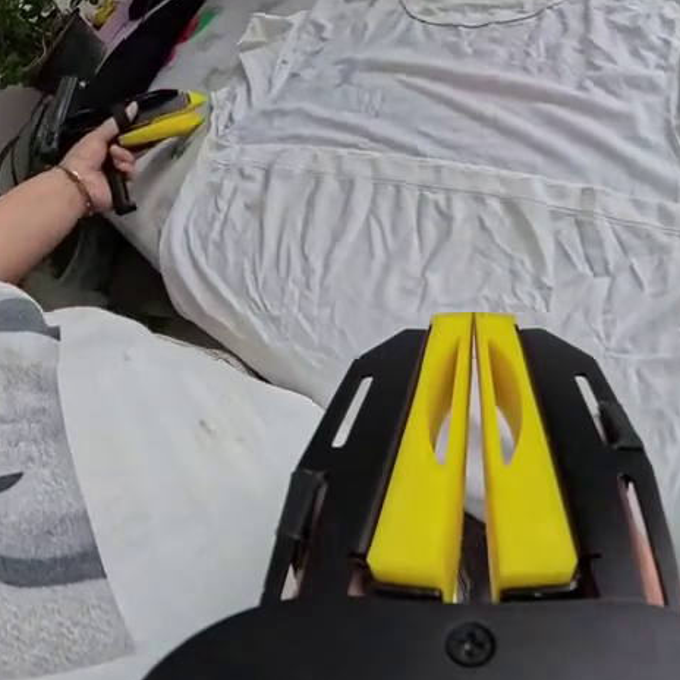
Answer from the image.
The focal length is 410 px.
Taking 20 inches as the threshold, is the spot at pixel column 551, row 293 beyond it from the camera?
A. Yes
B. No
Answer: B
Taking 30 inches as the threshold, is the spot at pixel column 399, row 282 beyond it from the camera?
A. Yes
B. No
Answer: B
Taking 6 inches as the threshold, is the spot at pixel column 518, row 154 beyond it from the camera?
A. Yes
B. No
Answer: A
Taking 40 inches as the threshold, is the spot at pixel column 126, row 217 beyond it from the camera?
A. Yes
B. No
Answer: B
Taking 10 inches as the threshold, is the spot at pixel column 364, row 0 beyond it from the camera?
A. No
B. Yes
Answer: B
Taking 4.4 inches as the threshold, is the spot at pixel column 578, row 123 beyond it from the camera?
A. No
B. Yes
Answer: B
